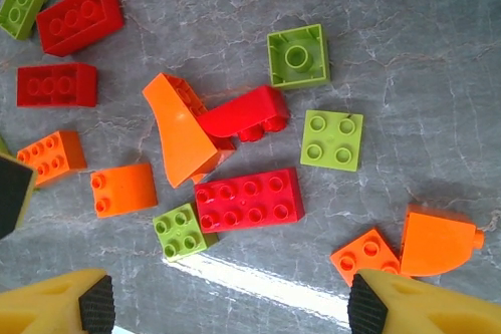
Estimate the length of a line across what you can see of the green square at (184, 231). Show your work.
True span ≈ 3.1 cm
Edge pixels: (174, 209), (194, 254)
Apparent span = sqrt((194 - 174)^2 + (254 - 209)^2) = 49 px
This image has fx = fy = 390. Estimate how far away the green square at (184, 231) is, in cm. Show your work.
Depth = focal length * true span / apparent span = 390 * 3.1 / 49 = 24.7 cm
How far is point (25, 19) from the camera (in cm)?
31.9
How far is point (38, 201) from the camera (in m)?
0.330
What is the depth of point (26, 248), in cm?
33.5
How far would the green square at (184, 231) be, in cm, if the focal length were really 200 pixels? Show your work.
Depth = focal length * true span / apparent span = 200 * 3.1 / 49 = 12.7 cm
